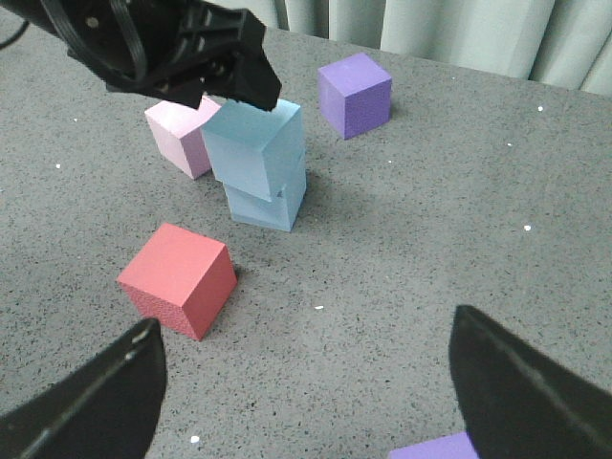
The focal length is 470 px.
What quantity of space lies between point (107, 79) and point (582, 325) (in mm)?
387

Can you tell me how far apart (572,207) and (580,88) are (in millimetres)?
203

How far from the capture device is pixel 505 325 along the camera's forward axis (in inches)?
15.08

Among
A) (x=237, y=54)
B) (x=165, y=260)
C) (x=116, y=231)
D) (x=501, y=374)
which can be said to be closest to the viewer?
(x=501, y=374)

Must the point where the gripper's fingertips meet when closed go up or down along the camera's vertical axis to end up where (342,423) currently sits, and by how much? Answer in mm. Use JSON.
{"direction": "down", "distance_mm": 116}

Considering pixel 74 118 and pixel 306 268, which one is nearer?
pixel 306 268

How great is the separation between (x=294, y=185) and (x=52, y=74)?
42.7 centimetres

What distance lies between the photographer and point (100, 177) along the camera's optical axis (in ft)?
1.69

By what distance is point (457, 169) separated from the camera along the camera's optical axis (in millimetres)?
495

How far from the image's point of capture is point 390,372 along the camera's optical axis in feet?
1.19

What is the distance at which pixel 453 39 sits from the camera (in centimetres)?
62.3

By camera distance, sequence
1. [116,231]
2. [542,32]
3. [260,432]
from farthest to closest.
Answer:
[542,32], [116,231], [260,432]

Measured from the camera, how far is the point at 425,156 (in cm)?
51.0

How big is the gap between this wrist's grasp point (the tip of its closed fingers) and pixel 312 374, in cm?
26.4

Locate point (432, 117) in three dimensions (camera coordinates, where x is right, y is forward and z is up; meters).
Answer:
(0.151, 0.550, 0.118)

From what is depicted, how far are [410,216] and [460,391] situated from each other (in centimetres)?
35.8

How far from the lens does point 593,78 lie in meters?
0.56

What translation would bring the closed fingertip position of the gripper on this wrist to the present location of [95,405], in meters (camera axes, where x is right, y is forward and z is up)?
(-0.038, -0.037, 0.000)

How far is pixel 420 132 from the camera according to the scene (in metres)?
0.54

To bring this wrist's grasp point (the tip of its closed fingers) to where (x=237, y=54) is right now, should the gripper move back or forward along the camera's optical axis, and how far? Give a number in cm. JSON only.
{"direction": "forward", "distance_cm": 16.5}

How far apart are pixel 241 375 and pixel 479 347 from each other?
29.9cm

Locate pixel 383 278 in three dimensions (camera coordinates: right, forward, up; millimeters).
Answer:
(71, 416, -53)

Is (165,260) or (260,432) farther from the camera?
(165,260)

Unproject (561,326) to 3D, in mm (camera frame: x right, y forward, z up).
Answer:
(207, 381, -87)

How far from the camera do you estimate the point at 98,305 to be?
414mm

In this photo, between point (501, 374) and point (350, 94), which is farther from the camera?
point (350, 94)

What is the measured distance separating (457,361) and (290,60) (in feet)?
1.92
